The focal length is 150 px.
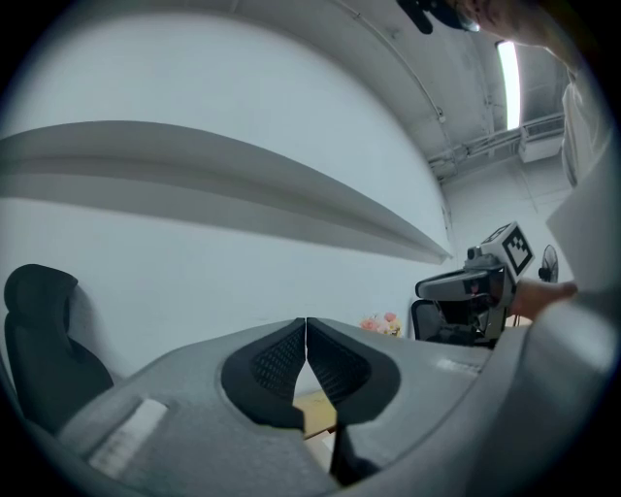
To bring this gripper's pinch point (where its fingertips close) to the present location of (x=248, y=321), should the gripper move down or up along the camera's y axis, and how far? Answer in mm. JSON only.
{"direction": "down", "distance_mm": 162}

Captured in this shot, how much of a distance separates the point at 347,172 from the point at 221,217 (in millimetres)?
418

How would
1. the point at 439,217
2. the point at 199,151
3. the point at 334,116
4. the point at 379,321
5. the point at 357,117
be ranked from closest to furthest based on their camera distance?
the point at 199,151, the point at 379,321, the point at 334,116, the point at 357,117, the point at 439,217

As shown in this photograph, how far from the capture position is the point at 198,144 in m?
0.249

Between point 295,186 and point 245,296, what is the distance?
37.1 cm

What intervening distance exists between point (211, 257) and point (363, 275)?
0.630 meters

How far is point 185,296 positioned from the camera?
0.299 m

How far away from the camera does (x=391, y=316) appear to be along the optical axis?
1.424ft

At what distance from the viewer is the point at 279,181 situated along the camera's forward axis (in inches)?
16.70

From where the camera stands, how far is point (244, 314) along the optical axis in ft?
1.223

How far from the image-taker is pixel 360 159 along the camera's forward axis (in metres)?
0.516

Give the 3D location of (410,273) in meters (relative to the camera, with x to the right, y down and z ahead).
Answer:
(0.822, 0.216, 1.041)

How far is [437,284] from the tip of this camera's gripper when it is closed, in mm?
171

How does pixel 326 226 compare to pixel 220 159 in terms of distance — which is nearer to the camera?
pixel 220 159

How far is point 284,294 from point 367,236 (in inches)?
20.78

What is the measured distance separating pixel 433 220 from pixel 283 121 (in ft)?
5.076

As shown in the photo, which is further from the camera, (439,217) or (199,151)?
(439,217)

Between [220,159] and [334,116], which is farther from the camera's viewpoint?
[334,116]

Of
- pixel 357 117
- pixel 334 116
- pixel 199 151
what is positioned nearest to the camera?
pixel 199 151

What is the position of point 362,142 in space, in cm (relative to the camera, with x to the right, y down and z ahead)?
(24.2, -47.9, 56.7)

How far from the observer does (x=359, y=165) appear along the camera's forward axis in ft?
1.645

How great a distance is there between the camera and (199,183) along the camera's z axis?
0.351 meters

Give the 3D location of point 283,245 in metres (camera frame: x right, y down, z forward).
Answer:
(-0.084, -0.005, 0.476)

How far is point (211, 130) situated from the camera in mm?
228

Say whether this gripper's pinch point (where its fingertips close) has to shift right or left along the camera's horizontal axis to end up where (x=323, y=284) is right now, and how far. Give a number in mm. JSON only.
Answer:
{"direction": "right", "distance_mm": 45}

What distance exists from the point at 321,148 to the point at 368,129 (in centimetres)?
52.4

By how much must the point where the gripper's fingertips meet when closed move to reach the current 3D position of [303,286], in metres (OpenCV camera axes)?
(-0.030, 0.085, 0.380)
